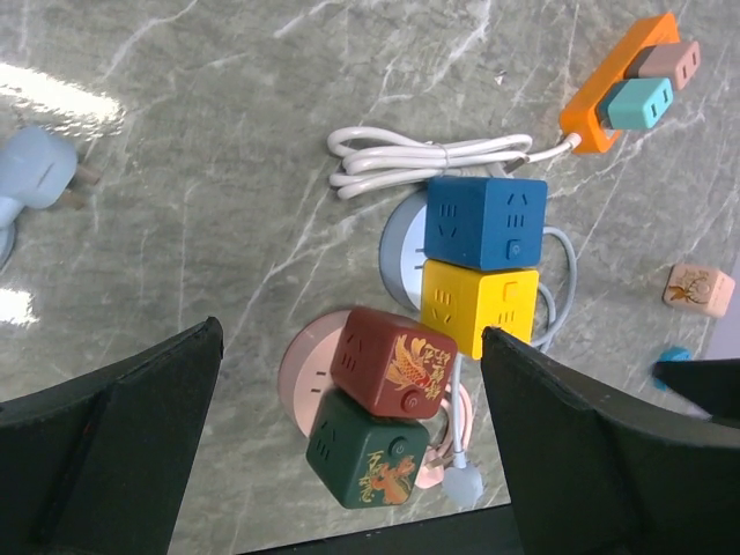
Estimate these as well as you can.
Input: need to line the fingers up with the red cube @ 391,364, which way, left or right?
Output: Right.
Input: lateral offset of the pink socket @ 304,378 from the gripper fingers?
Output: 3.8cm left.
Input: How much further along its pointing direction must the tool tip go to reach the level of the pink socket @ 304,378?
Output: 6.2cm.
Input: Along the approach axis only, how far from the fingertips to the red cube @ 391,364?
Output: 5.1cm.
